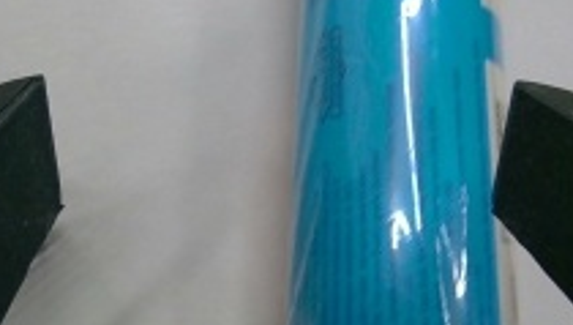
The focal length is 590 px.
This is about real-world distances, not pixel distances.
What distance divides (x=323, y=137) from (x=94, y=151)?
3.21 inches

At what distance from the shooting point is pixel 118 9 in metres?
0.203

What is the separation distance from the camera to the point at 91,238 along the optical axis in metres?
0.187

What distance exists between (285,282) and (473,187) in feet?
0.234

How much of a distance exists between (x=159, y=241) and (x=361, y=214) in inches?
2.90

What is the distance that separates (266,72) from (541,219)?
124 millimetres

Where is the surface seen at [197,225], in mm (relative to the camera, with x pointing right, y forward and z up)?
(-29, 193, -20)

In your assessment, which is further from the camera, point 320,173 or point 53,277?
point 53,277

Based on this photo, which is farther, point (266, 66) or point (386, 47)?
point (266, 66)

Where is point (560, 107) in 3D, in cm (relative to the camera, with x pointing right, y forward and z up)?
(4.2, 9.4, 0.9)

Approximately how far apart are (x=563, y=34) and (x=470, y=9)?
3.31 inches

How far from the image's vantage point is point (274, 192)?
19.9cm

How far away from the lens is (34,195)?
93 mm

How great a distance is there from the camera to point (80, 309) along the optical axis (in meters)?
0.182

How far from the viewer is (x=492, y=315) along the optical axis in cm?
14.4

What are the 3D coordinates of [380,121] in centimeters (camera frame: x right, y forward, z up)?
(2.3, 15.1, 1.0)

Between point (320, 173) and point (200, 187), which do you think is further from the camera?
point (200, 187)

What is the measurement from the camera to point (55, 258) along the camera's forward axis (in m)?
0.184

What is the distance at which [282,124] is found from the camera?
0.668ft

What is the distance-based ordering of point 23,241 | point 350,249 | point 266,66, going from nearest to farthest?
1. point 23,241
2. point 350,249
3. point 266,66

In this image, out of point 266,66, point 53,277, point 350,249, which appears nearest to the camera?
point 350,249

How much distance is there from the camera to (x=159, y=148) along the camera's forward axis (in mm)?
196

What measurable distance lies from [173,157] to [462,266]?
98 millimetres
